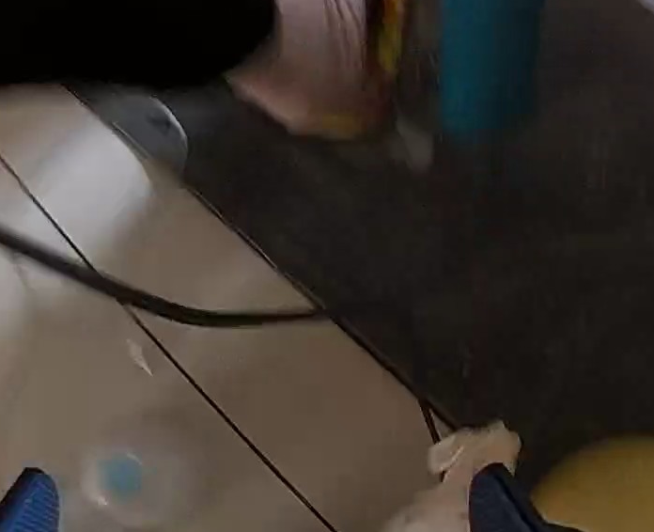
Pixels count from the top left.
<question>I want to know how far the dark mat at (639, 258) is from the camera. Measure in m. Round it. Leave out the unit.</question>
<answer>0.37</answer>
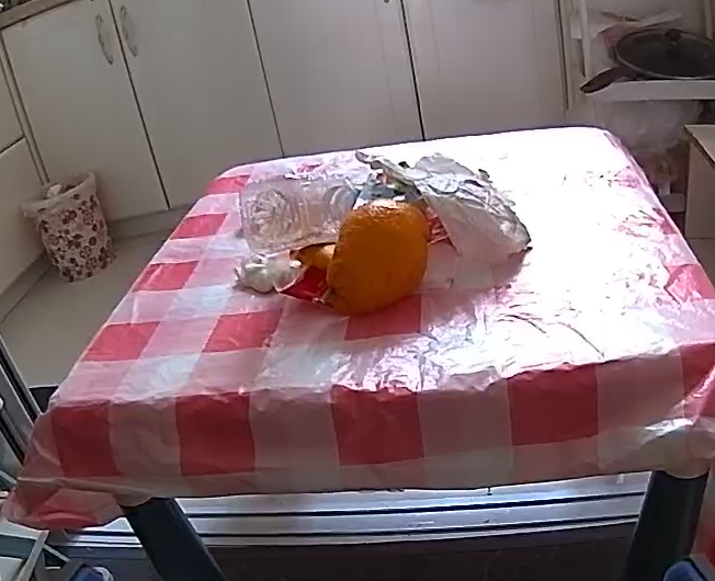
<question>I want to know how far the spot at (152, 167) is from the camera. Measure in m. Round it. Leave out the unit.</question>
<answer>1.82</answer>
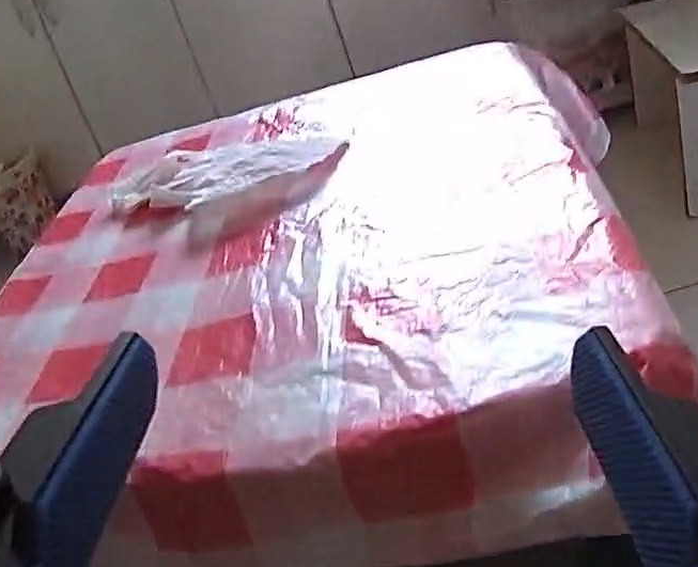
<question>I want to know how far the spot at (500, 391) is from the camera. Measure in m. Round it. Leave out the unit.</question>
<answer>0.28</answer>
